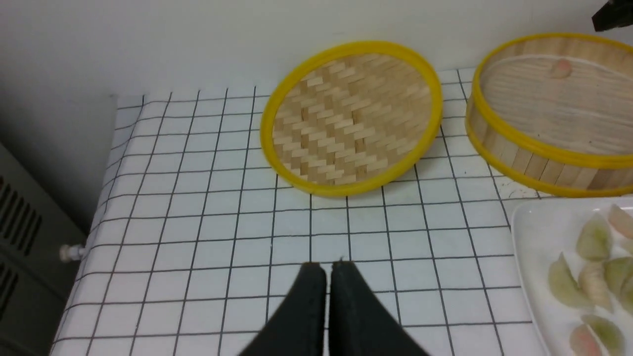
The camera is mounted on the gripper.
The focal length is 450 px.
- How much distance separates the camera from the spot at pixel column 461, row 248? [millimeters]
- About 526 mm.
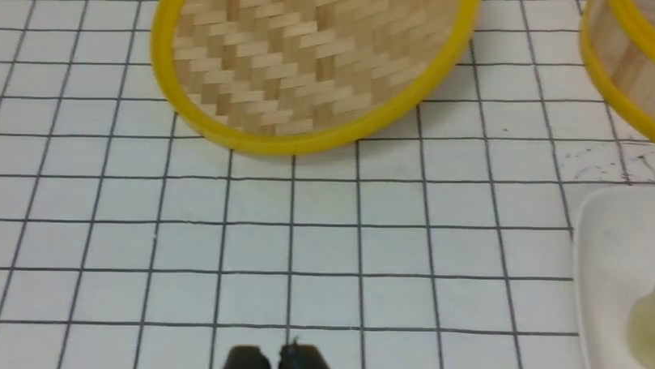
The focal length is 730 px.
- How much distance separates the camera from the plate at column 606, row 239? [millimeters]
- About 506 mm.
